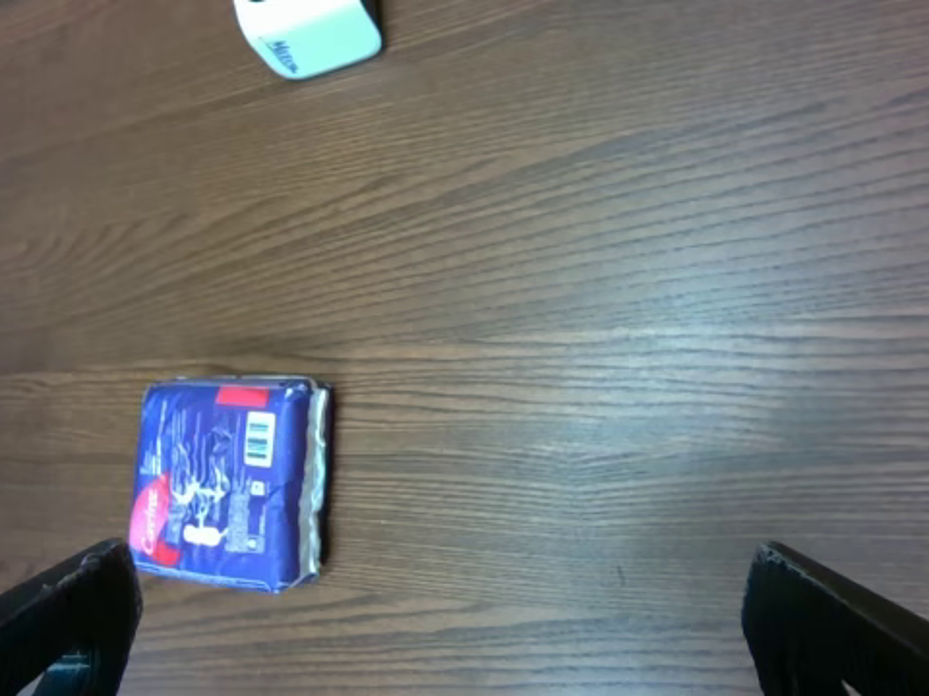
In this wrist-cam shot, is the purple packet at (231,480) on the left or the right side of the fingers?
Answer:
Left
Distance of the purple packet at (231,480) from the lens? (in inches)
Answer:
15.6 inches
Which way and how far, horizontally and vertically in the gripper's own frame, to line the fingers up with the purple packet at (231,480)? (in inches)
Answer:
Left: 5.2 inches, down: 6.7 inches
